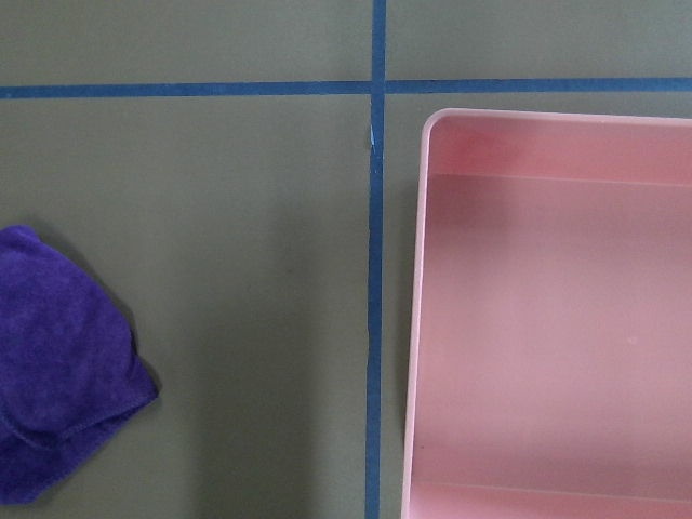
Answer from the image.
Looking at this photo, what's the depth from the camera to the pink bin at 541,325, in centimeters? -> 35.4 cm
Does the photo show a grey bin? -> nope
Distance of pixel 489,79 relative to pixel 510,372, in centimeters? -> 21.4 cm
